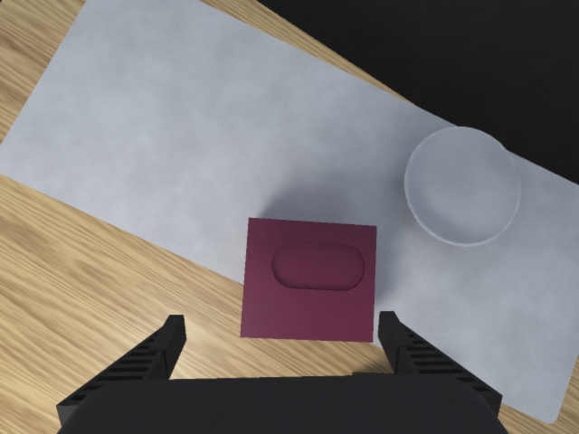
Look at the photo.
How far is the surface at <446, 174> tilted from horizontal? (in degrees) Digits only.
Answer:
0
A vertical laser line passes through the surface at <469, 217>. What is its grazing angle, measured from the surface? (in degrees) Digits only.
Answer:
60
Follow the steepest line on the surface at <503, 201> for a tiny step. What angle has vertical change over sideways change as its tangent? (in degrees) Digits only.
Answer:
56
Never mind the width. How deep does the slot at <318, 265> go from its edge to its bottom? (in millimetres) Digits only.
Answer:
4
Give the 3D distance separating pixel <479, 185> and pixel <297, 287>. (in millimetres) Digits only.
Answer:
248
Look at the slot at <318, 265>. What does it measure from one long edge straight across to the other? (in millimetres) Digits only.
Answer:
40
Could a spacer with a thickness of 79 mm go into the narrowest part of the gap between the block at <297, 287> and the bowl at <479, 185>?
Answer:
no
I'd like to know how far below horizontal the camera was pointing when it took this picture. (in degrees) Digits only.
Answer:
83
